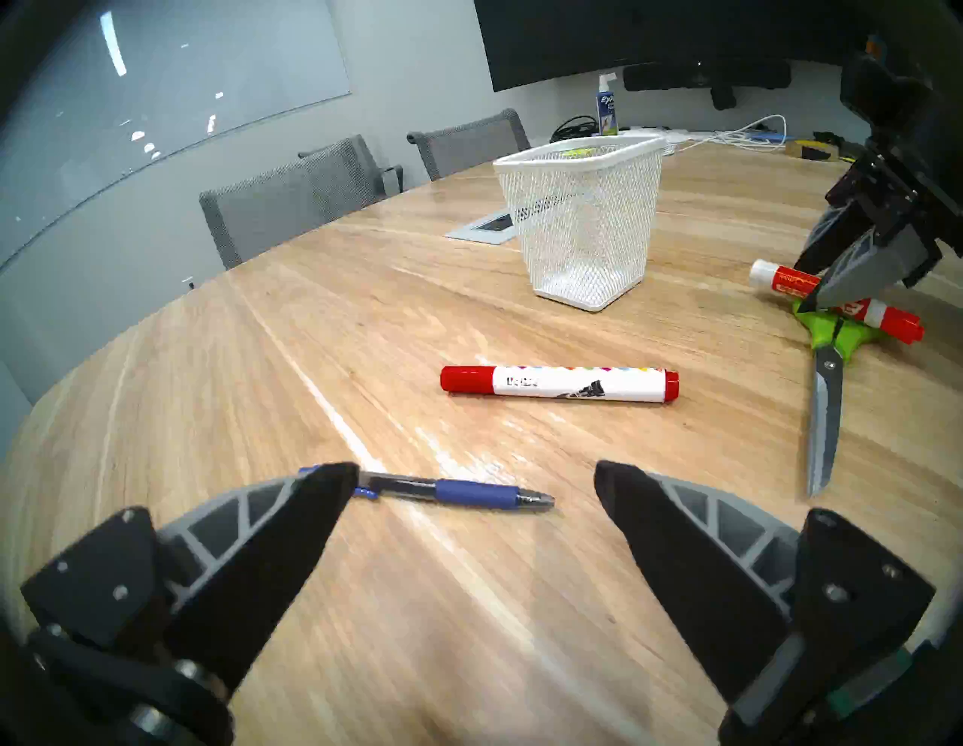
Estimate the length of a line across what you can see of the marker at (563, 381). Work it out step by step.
True size ≈ 13.4 cm
Edge pixels: (440, 376), (678, 386)
Size in pixels = √((678 - 440)² + (386 - 376)²) = 238 px
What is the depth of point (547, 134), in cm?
137.1
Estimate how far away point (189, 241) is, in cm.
189.7
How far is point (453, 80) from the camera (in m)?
1.54
